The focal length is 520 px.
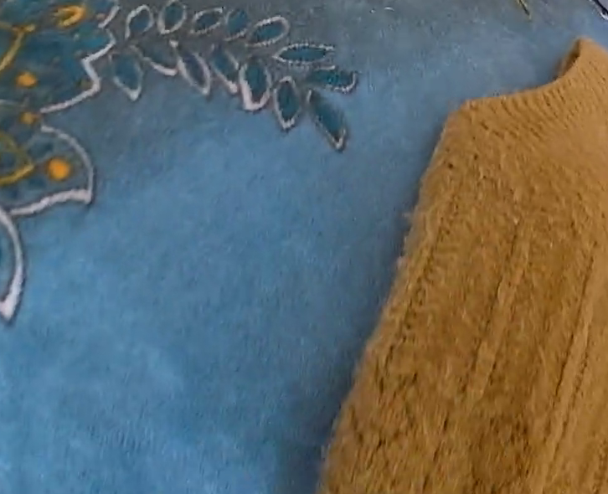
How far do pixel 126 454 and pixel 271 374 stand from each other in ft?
0.154

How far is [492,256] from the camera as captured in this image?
17.0 centimetres

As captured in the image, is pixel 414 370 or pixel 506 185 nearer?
pixel 414 370

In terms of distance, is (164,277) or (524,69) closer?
(164,277)

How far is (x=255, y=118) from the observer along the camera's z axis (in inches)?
7.14

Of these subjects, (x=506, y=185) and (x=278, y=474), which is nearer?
(x=278, y=474)

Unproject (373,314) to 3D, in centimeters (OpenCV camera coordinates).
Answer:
(2.2, 2.2, 16.5)

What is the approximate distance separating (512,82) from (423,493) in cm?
23.5

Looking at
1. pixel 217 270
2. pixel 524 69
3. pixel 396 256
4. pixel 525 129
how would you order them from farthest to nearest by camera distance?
pixel 524 69 → pixel 525 129 → pixel 396 256 → pixel 217 270

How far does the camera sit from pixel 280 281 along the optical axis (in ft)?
0.515

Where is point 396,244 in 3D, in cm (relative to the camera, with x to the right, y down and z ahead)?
(3.2, -0.1, 18.1)

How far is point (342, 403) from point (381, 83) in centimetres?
14.0

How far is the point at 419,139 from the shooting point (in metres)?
0.210

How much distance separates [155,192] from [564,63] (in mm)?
293

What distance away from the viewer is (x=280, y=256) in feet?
0.529

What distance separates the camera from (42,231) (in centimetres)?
13.5

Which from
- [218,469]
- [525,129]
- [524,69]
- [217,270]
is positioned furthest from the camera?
[524,69]

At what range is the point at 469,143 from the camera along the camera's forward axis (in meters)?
0.197

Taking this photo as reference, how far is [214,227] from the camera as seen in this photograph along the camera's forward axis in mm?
157

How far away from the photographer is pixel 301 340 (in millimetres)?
152

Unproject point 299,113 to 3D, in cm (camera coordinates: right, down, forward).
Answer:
(-0.2, -5.1, 19.0)

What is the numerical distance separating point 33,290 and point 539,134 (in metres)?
0.207

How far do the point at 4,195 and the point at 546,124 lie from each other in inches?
8.65
